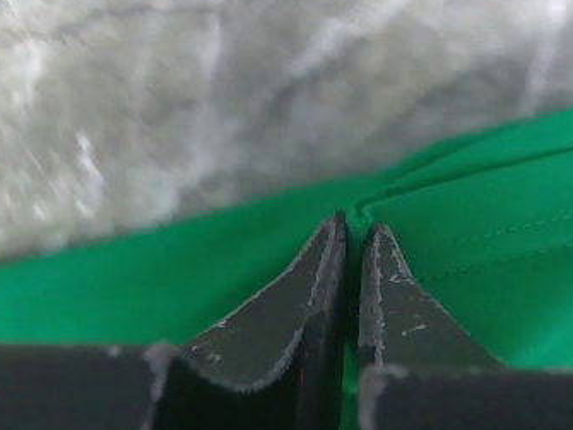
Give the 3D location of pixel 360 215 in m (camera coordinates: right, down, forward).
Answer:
(0.017, 0.000, 0.155)

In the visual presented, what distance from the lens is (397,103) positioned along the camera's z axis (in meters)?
0.18

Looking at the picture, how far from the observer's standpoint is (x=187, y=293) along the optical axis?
0.17m

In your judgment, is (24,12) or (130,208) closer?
(24,12)

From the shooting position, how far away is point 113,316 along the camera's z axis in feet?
0.54

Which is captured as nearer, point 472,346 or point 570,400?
point 570,400

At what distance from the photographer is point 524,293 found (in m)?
0.17

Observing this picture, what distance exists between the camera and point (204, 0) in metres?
0.15

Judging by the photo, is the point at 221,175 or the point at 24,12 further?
the point at 221,175

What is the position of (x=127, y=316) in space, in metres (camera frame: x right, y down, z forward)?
(-0.036, 0.023, 0.165)

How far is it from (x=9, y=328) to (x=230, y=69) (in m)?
0.07

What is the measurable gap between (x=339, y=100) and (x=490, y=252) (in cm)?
5.6

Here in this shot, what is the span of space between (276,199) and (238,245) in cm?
1.6

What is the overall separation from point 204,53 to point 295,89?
25 millimetres

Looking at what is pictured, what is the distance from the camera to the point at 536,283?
17.0 cm

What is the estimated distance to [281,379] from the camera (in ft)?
0.22

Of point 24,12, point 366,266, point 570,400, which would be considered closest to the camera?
point 570,400

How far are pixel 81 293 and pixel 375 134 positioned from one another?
8.5 centimetres

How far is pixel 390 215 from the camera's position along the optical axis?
6.27 inches

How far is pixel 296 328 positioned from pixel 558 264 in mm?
104

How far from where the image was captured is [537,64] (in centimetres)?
20.0

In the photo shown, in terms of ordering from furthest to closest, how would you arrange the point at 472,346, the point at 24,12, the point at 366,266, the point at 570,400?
the point at 24,12 > the point at 366,266 > the point at 472,346 > the point at 570,400

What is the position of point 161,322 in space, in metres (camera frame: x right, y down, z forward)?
(-0.029, 0.025, 0.167)
